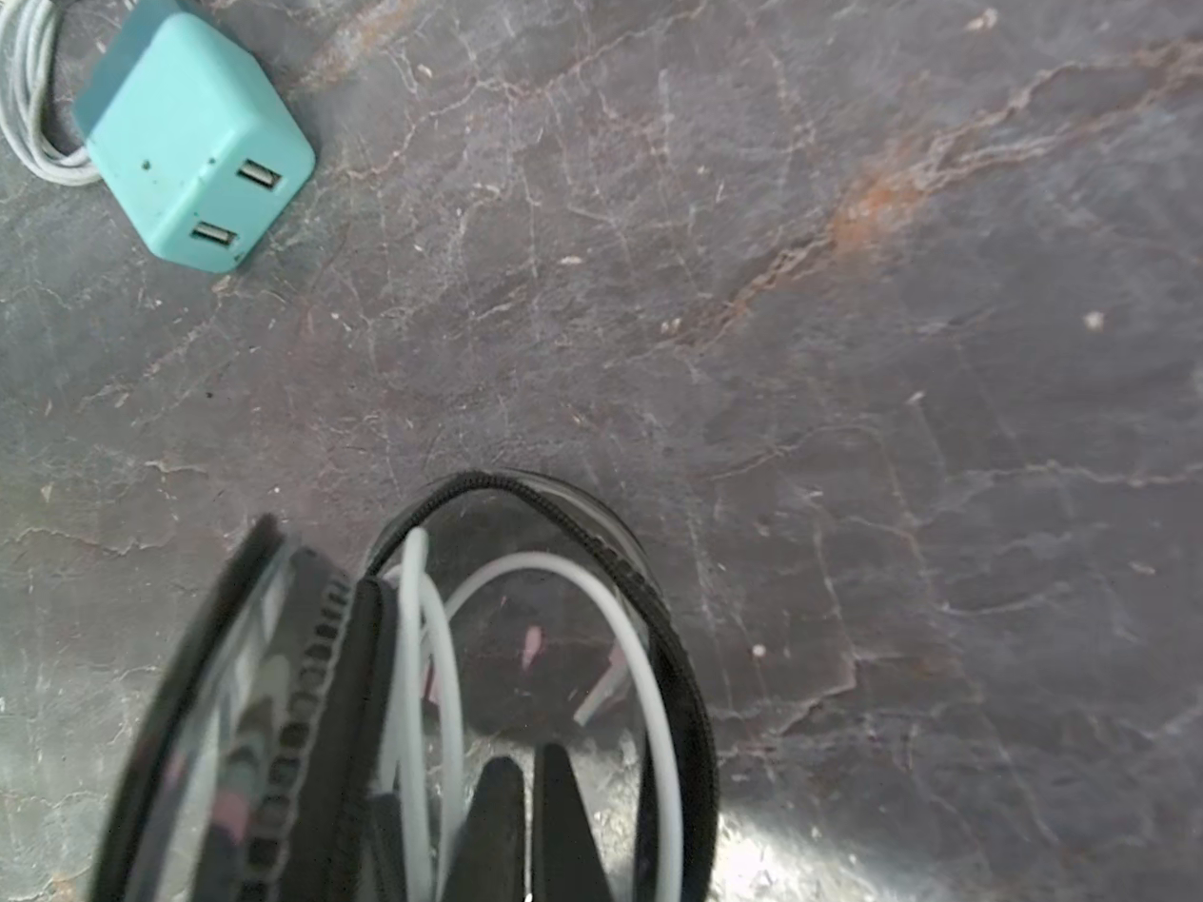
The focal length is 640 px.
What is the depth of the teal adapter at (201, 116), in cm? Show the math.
Physical size ≈ 4.4 cm
Edge pixels: (122, 209), (252, 57)
Apparent size = √((252 - 122)² + (209 - 57)²) = 200 px
Distance from the camera = focal length · physical size / apparent size = 640 · 4.4 / 200 = 14.1 cm
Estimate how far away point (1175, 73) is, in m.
0.095
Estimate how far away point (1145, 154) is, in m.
0.097
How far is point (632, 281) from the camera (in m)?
0.127
